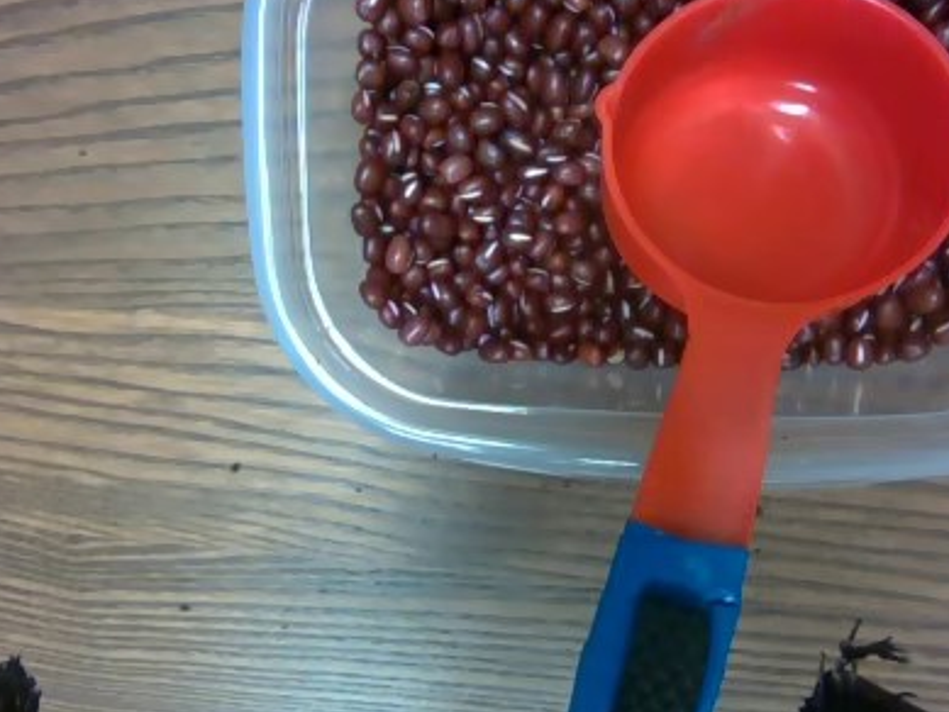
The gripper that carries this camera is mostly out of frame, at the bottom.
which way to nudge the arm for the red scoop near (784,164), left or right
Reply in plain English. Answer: To grasp the red scoop near (784,164), the jaws have to slide right.
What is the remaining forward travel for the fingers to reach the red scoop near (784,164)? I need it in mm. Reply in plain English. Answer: Along where the gripper points, the separation between its tips and the red scoop near (784,164) is 94 millimetres.
